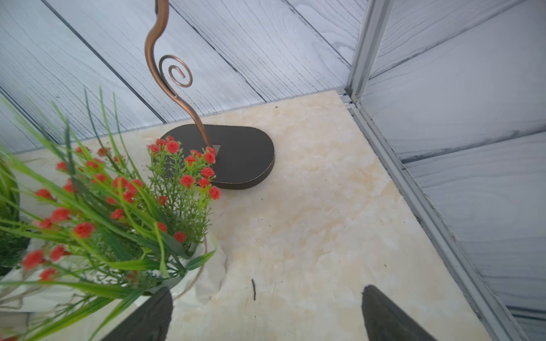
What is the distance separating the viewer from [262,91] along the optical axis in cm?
39.9

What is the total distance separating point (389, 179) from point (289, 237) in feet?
0.58

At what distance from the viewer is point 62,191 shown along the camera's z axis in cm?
10.8

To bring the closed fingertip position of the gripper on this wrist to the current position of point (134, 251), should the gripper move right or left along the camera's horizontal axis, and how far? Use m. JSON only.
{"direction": "left", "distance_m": 0.097}

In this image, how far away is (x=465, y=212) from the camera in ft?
0.86

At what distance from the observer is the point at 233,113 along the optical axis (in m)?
0.39

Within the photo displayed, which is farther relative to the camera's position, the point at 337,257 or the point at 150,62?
the point at 337,257

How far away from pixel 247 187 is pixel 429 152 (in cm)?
29.2

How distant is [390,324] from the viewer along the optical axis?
7.2 centimetres

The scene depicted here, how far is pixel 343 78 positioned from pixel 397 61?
100 millimetres

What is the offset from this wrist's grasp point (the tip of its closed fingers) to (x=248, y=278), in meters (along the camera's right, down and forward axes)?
(-0.027, 0.062, 0.140)

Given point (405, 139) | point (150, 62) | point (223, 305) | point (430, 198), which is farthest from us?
point (405, 139)

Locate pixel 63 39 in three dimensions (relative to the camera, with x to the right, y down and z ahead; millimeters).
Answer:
(-313, -200, 291)

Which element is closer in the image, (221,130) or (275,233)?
(275,233)

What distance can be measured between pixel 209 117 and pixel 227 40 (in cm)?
13.4

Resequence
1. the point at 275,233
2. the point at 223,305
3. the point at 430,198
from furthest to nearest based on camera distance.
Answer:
the point at 430,198 > the point at 275,233 > the point at 223,305

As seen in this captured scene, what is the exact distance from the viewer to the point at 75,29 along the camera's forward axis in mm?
284

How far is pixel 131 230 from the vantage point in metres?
0.13

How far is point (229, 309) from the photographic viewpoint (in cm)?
22.1

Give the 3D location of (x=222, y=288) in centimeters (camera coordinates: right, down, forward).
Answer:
(-5.7, 12.3, 23.2)

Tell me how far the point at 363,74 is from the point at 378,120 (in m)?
0.10

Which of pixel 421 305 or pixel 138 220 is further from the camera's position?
pixel 421 305

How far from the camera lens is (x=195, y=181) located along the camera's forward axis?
0.475 ft

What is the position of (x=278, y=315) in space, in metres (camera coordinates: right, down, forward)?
(0.010, 0.141, 0.214)

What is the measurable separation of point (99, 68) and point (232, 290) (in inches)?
15.79

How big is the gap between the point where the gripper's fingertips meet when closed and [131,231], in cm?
10.3

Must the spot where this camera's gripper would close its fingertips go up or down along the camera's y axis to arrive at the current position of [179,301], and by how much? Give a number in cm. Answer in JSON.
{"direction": "down", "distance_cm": 6.3}
